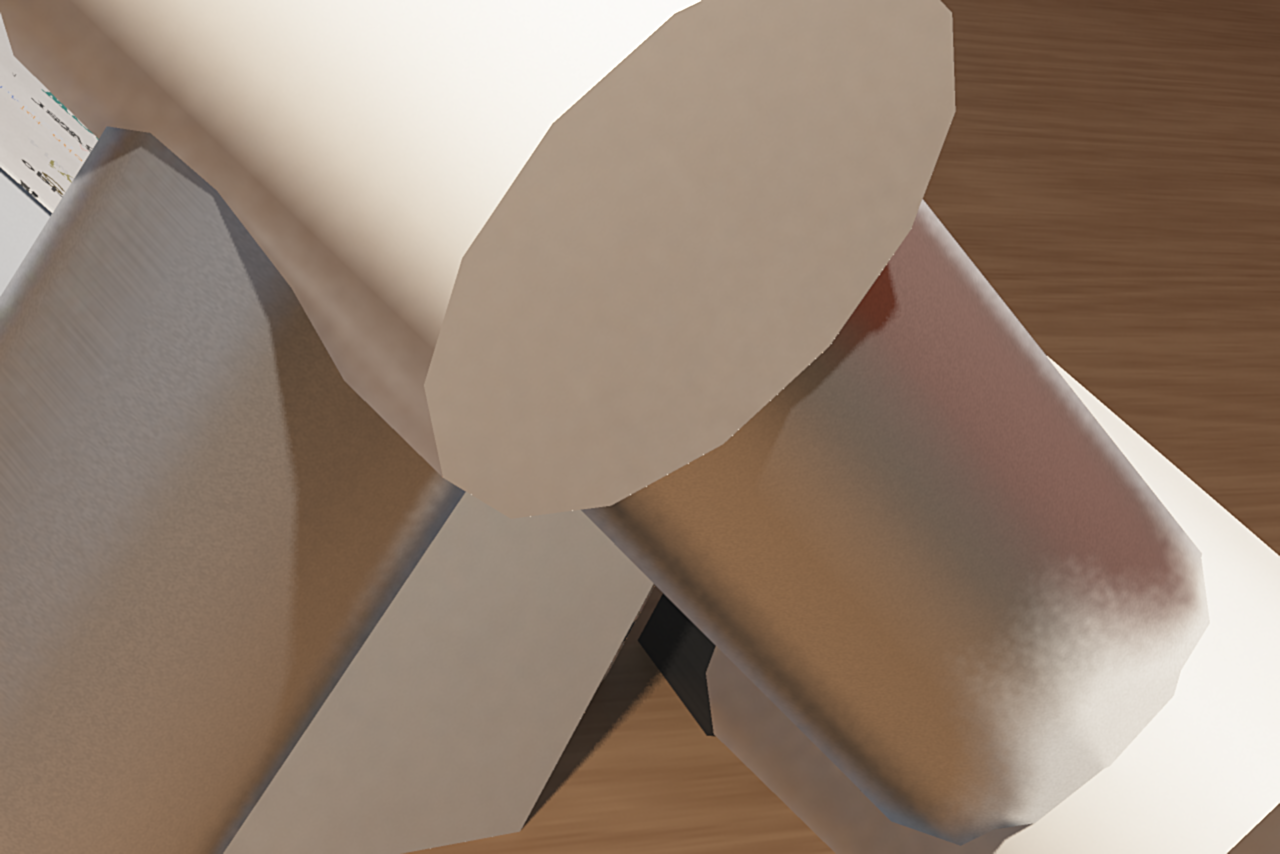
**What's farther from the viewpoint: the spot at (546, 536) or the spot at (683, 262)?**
The spot at (546, 536).

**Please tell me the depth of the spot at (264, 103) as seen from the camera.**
619 mm.

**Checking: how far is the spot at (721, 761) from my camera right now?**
1351 mm.

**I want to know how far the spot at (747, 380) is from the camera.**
668 mm.

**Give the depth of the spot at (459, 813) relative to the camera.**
1235 mm.

